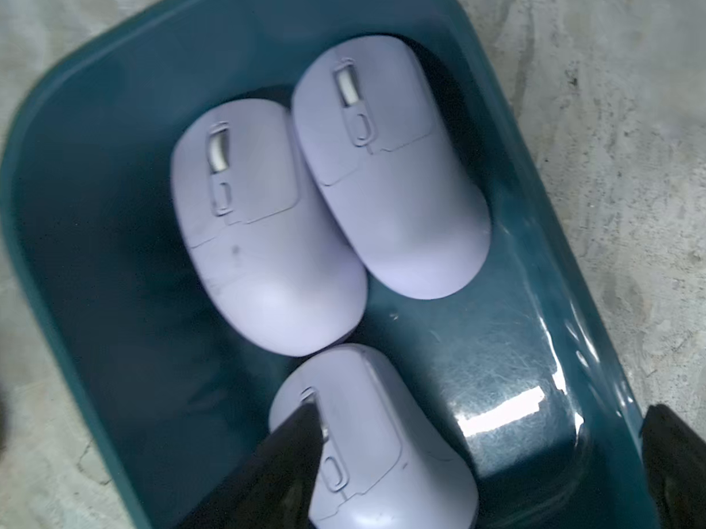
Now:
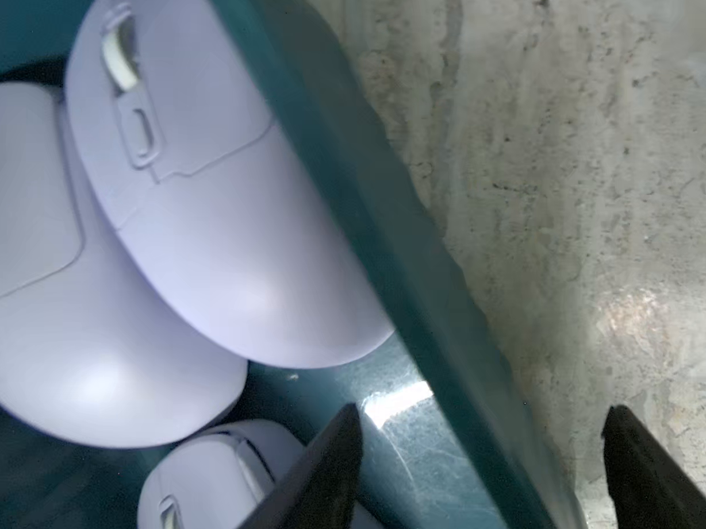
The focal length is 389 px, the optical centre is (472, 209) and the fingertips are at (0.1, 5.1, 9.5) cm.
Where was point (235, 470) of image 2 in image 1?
[362, 369]
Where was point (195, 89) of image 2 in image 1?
[394, 107]
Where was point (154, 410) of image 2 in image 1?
[305, 324]
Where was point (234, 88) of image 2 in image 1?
[416, 106]
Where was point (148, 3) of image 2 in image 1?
[365, 57]
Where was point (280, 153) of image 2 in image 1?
[440, 143]
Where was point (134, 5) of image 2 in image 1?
[354, 58]
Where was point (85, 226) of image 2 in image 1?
[301, 185]
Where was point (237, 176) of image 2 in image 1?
[412, 156]
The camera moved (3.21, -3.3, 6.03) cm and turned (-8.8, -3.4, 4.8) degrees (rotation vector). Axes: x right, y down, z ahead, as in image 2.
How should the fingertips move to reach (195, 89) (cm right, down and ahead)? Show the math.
Match in image 1: (394, 107)
Lens distortion: small
With the camera's turn undone = (394, 107) rotated by (8.8, 3.4, -4.8) degrees = (403, 48)
Shift in x = 403 - 195 = 208 px
Pixels from centre = 403 - 472 = -69 px
Depth = (focal length · move right - pixels from centre · move ahead) / shift = (389 · 3.21 - (-69) · 6.03) / 208 = (1248.69 - (-416.07)) / 208 = 1664.76 / 208 = 8.0 cm
Right of the camera ≈ -5.8 cm
Down from the camera ≈ -2.3 cm
Offset = (right, down, depth) - fingertips = (-5.8, -2.3, 8.0) - (0.1, 5.1, 9.5) = (-5.9, -7.4, -1.5) cm
Is that point where the fingertips would close? no
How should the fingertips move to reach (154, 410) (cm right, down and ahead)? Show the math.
Match in image 1: (305, 324)
Lens distortion: small
With the camera's turn undone = (305, 324) rotated by (8.8, 3.4, -4.8) degrees = (344, 271)
Shift in x = 344 - 154 = 190 px
Pixels from centre = 344 - 472 = -128 px
Depth = (focal length · move right - pixels from centre · move ahead) / shift = (389 · 3.21 - (-128) · 6.03) / 190 = (1248.69 - (-771.84)) / 190 = 2020.53 / 190 = 10.6 cm
Right of the camera ≈ -8.7 cm
Down from the camera ≈ 5.1 cm
Offset = (right, down, depth) - fingertips = (-8.7, 5.1, 10.6) - (0.1, 5.1, 9.5) = (-8.8, 0.0, 1.1) cm
Is that point where the fingertips would close? no
